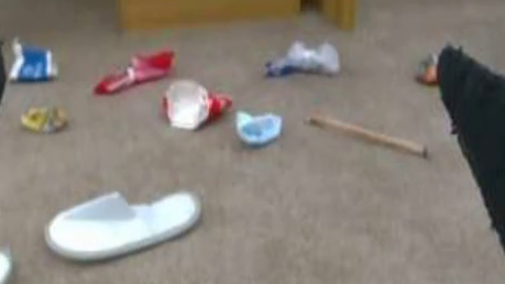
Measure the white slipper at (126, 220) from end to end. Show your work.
Physical size ≈ 25.8 cm
Edge pixels: (49, 246), (196, 197)
Apparent size = √((196 - 49)² + (246 - 197)²) = 155 px
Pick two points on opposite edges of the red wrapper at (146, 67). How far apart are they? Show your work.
Physical size ≈ 19.8 cm
Edge pixels: (99, 82), (173, 59)
Apparent size = √((173 - 99)² + (82 - 59)²) = 77 px
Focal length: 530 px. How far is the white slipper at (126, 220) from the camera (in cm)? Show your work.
Distance = focal length · physical size / apparent size = 530 · 25.8 / 155 = 88.2 cm
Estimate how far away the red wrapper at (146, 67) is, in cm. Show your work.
Distance = focal length · physical size / apparent size = 530 · 19.8 / 77 = 136.3 cm
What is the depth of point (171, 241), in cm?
88.3
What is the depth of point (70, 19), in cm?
175.3
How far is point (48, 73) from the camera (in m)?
1.363
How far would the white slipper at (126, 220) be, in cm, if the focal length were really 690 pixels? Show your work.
Distance = focal length · physical size / apparent size = 690 · 25.8 / 155 = 114.9 cm
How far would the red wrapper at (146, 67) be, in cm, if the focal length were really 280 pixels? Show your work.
Distance = focal length · physical size / apparent size = 280 · 19.8 / 77 = 72.0 cm
